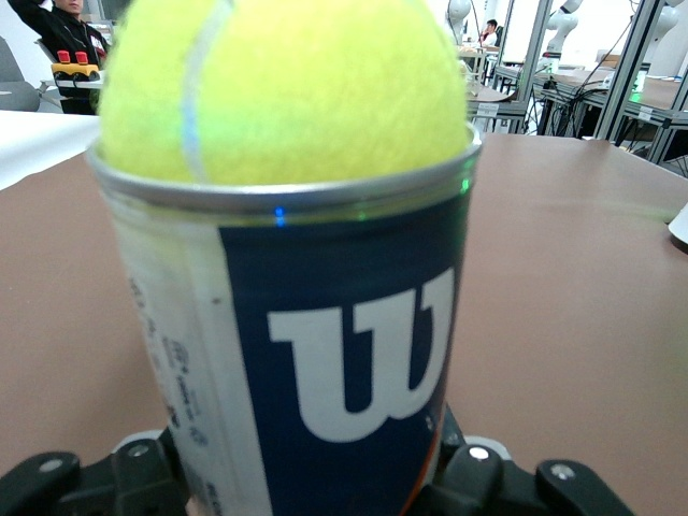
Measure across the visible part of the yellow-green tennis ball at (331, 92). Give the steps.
True size ≈ 6.7 cm
Edge pixels: (103, 92), (463, 92)
Size in the image = 463 − 103 = 360 px
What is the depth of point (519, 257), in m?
0.499
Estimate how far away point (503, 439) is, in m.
0.272
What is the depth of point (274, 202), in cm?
6.3
